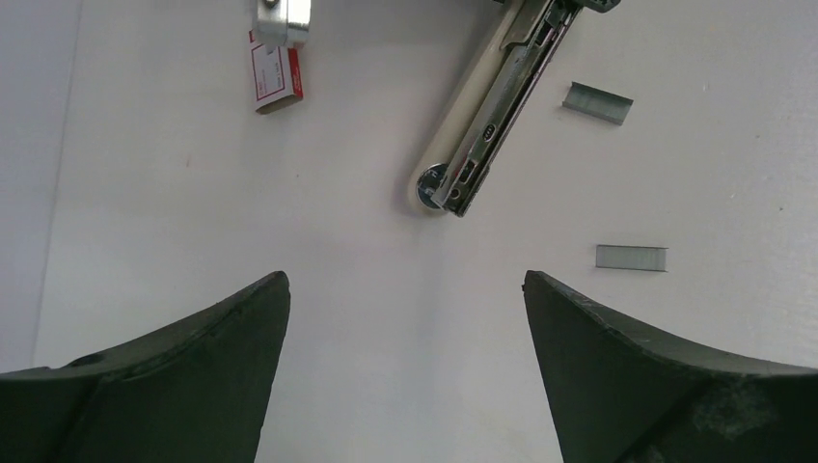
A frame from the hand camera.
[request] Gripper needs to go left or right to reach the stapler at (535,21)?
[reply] right
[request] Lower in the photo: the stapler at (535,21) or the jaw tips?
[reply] the jaw tips
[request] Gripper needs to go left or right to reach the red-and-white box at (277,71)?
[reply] left
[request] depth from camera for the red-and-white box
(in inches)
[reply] 11.9 inches
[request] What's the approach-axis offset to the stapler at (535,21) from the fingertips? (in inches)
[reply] 5.1 inches
